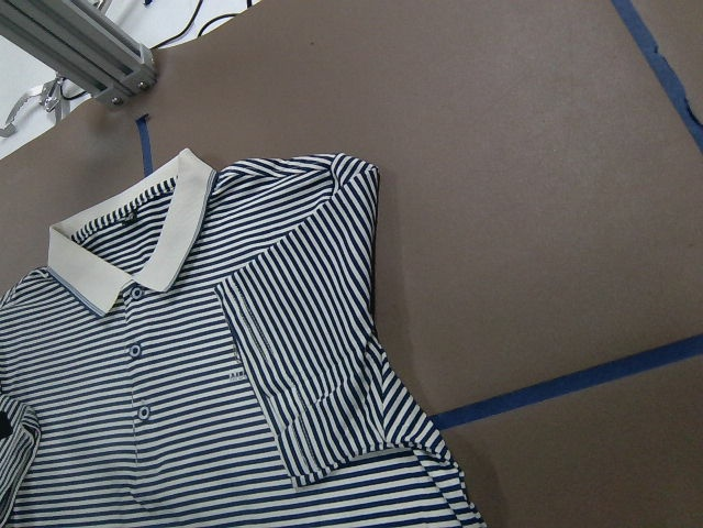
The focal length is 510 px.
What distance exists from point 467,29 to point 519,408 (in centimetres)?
27.4

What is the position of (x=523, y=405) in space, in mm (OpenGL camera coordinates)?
(101, -84, -300)

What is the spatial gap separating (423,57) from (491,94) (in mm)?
65

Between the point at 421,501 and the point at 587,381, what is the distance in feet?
0.39

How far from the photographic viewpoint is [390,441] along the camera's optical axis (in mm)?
312

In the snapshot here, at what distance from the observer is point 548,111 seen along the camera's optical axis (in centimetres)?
34.1

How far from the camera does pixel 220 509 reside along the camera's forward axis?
356 mm

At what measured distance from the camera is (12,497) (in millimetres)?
429

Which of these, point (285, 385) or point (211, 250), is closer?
point (285, 385)

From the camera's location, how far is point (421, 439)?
303mm

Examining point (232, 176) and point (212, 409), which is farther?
point (232, 176)

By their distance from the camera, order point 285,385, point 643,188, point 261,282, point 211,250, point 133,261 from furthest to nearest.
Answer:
point 133,261
point 211,250
point 261,282
point 285,385
point 643,188

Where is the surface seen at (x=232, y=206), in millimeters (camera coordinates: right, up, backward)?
(-100, 47, -423)

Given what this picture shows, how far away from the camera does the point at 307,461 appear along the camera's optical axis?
335 mm

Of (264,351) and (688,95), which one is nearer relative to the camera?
(688,95)

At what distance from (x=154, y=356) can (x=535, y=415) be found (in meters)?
0.29

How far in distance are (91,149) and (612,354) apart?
1.643 ft

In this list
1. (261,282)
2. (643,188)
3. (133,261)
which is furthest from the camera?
(133,261)

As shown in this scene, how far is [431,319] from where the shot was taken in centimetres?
33.7

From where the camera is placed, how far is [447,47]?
1.261ft

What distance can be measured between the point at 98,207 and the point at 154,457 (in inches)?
9.32

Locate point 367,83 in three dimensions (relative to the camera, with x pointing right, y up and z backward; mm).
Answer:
(12, 143, -405)

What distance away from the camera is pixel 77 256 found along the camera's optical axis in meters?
0.47
